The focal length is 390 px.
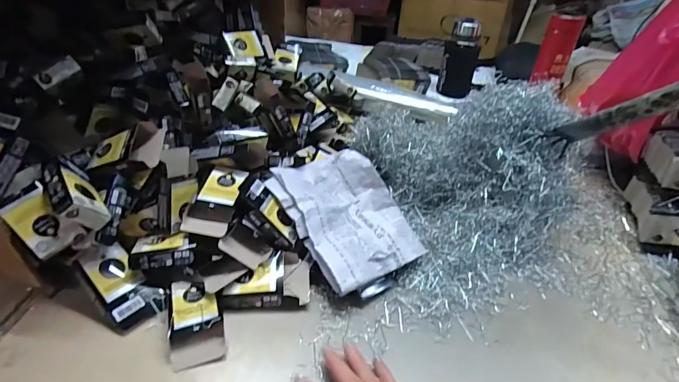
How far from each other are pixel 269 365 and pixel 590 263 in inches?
18.06

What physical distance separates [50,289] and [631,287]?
72.3 centimetres

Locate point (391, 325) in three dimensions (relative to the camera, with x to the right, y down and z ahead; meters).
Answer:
(0.061, 0.156, 0.452)

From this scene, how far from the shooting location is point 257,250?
18.57 inches

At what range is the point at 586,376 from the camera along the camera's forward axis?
41.9 cm

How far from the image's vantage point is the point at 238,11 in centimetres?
74.2

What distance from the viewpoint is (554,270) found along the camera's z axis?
0.534 metres

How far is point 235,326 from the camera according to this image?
0.434 m

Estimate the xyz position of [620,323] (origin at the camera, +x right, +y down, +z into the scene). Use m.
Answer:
(0.342, 0.161, 0.476)

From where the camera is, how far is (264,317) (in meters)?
0.448

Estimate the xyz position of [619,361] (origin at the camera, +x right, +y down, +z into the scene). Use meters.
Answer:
(0.313, 0.190, 0.438)

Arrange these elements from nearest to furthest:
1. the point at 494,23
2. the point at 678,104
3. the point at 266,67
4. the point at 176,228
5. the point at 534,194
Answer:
the point at 678,104 → the point at 176,228 → the point at 534,194 → the point at 266,67 → the point at 494,23

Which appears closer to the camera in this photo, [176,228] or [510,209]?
[176,228]

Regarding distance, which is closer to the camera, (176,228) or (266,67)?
(176,228)

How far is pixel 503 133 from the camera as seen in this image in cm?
56.3

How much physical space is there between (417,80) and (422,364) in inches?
26.03

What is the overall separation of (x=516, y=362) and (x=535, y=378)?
0.022 meters

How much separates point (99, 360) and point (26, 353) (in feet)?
0.252

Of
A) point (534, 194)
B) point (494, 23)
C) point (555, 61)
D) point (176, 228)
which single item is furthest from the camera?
point (494, 23)

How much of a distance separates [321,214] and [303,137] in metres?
0.204

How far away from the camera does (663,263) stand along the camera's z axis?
0.556 meters

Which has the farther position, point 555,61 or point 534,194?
point 555,61

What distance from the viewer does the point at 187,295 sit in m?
0.443
